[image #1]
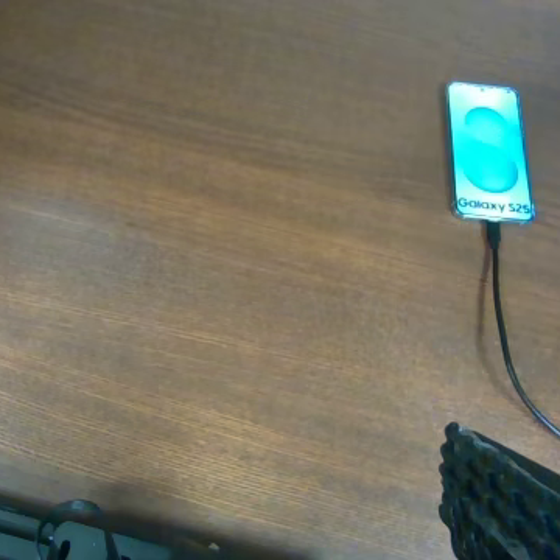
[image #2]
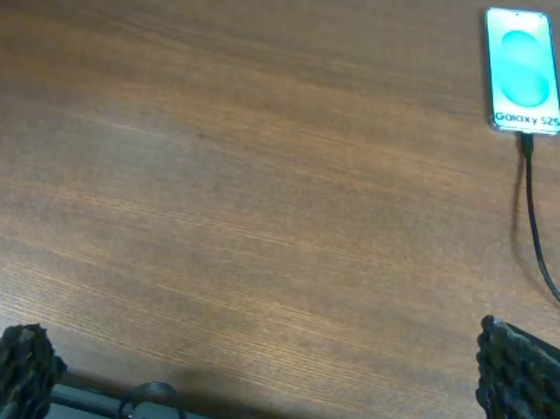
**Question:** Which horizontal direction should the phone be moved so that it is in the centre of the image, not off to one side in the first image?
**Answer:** left

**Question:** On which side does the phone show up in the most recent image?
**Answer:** right

